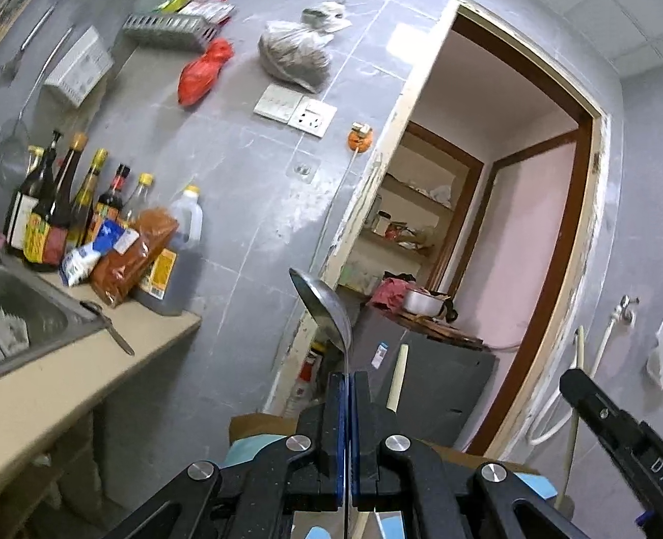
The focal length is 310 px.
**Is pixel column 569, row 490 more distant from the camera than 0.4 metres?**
yes

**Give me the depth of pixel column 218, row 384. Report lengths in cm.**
65 centimetres

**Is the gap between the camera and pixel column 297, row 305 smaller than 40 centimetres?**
no

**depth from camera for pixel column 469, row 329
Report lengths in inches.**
61 inches

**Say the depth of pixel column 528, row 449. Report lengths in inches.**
29 inches

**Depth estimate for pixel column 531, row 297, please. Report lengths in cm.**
114 centimetres

